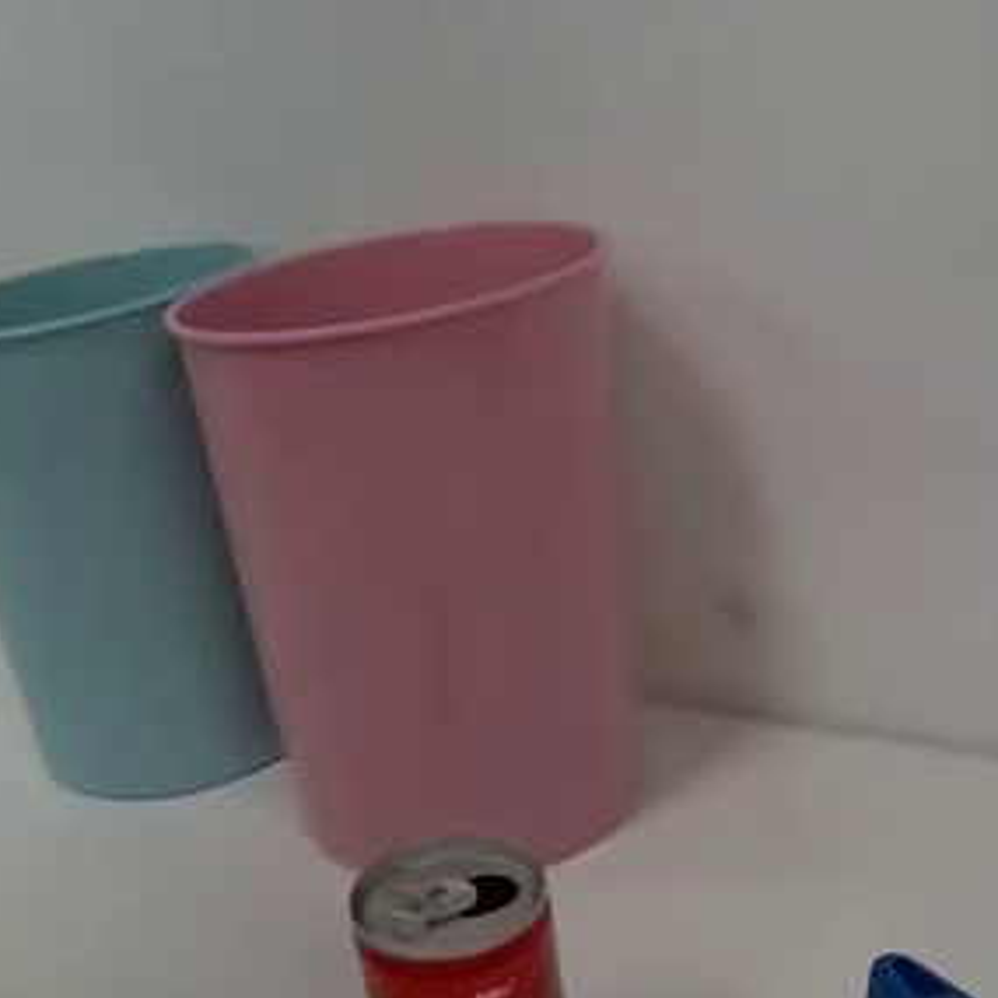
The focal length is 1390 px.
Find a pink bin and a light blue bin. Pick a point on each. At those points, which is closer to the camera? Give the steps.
Pink bin: pixel (418, 491), depth ≈ 46.9 cm
Light blue bin: pixel (68, 439), depth ≈ 56.0 cm
Depths: 46.9 < 56.0
Closer to the camera: pink bin
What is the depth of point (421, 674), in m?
0.501
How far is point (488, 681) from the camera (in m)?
0.503
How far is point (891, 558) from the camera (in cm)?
54.0
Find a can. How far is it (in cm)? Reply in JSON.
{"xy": [460, 968], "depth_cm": 33.7}
